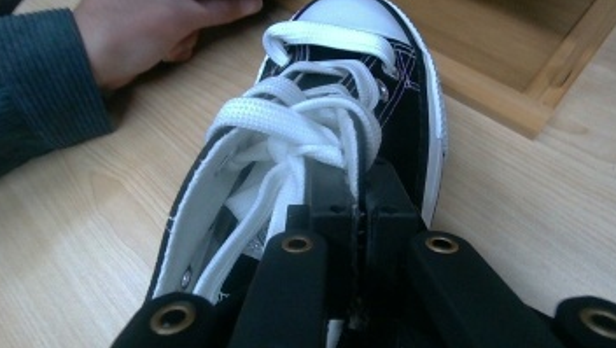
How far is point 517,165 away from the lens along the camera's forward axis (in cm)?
22.4

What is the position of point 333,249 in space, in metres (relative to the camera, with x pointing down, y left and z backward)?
(0.016, -0.005, -0.080)

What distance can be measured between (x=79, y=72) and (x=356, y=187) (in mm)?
216

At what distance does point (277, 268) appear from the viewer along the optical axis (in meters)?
0.066

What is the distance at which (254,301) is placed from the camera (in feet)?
0.191

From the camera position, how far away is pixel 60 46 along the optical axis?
224 mm

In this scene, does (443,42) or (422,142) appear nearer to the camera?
(422,142)

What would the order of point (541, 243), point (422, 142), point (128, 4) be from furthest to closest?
point (128, 4)
point (541, 243)
point (422, 142)

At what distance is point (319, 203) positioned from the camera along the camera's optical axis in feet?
0.272

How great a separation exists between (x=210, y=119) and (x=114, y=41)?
77 millimetres

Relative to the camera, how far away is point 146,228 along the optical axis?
0.241m

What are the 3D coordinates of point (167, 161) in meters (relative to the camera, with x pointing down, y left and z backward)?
(-0.008, 0.097, -0.261)

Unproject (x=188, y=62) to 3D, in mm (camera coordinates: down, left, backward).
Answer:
(-89, 95, -300)

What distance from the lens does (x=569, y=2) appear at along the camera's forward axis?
0.262m

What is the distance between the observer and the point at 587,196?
0.690 ft

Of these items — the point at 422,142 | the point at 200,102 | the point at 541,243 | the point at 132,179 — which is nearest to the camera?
the point at 422,142

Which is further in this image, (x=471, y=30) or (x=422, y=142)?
(x=471, y=30)

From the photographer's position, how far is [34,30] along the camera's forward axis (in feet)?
0.729

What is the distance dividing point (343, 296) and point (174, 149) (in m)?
0.213

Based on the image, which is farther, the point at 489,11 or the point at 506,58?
the point at 489,11

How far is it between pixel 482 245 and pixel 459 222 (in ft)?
0.055

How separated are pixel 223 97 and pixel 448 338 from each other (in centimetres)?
25.0

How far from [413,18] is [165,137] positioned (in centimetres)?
20.1
